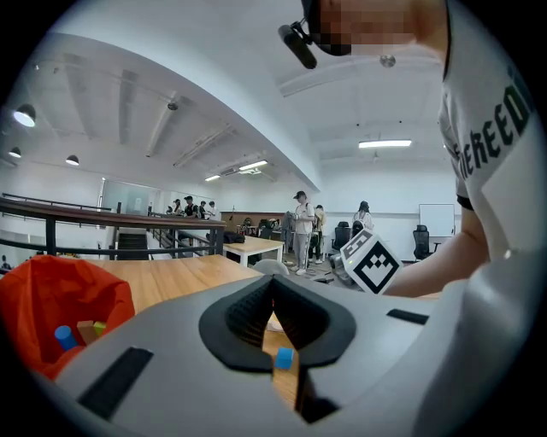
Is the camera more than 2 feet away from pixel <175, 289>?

No.

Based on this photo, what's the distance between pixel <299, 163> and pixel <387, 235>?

Around 10.7 feet.

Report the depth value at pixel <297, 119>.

Around 7.9 feet.

